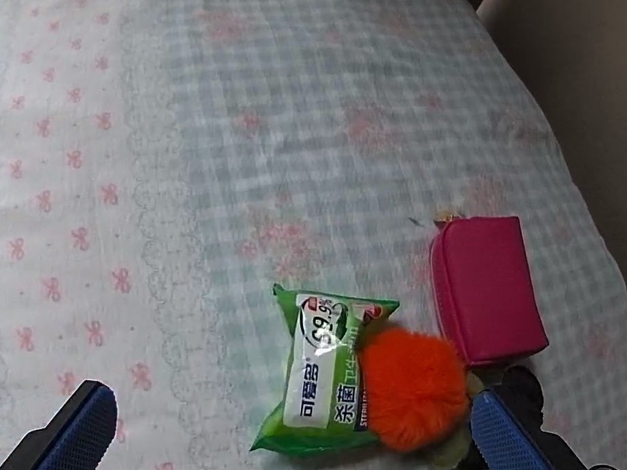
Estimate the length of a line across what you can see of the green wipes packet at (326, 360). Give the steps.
Actual size: about 8.9 cm
Endpoints: (313, 454), (336, 295)
Size in pixels = sqrt((336 - 313)^2 + (454 - 295)^2) = 161 px
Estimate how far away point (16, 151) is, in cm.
25.8
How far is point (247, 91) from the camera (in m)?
0.309
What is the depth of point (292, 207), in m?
0.287
